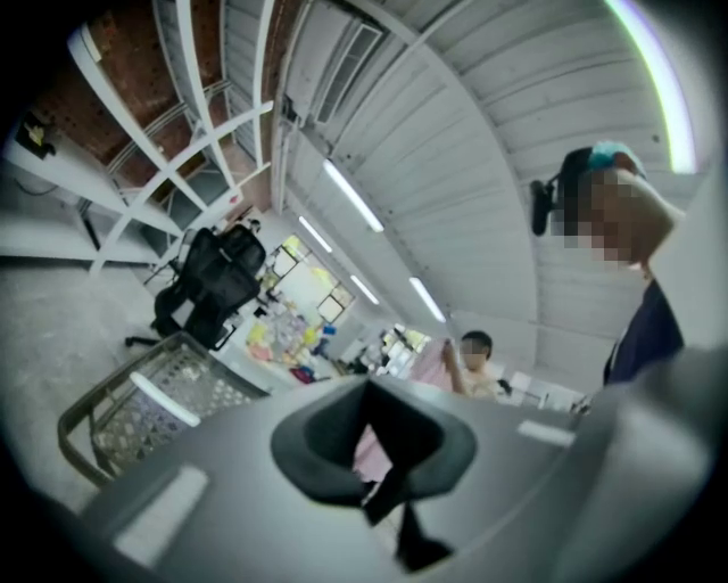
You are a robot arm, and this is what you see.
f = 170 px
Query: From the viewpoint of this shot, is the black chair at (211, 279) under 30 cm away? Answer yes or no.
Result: no
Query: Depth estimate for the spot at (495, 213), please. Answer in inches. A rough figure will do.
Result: about 49 in
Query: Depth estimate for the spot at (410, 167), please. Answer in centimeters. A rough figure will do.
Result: about 150 cm
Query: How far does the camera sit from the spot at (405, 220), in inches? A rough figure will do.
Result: about 83 in
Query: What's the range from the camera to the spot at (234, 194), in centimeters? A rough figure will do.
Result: about 152 cm
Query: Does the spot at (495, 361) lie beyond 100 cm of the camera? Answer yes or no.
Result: yes
